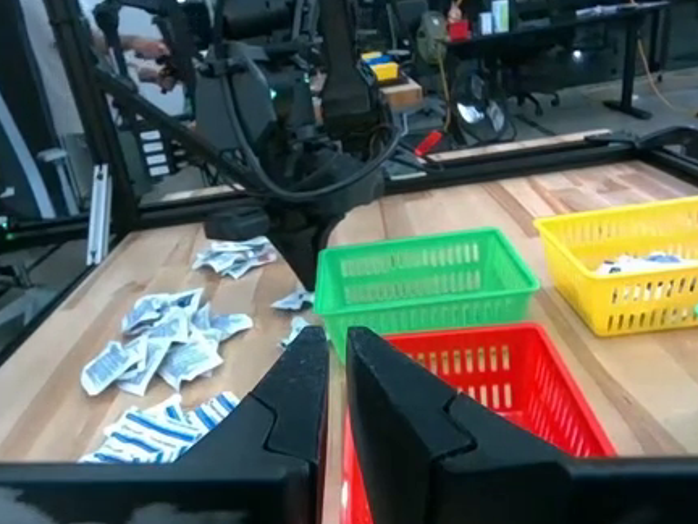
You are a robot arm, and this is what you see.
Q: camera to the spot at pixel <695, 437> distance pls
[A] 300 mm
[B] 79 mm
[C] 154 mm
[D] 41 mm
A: A
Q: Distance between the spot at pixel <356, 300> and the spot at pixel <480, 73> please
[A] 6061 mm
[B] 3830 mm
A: B
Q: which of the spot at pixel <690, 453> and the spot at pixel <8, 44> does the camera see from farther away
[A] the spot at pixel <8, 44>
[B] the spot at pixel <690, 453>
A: A
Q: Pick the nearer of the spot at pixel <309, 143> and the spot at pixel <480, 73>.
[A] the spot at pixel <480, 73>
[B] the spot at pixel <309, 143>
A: B
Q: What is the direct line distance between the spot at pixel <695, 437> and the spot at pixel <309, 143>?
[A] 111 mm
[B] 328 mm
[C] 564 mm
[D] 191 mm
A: B
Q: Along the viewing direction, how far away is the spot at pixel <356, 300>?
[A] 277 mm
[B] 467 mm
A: B
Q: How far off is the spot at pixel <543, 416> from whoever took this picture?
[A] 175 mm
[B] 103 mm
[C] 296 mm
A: C
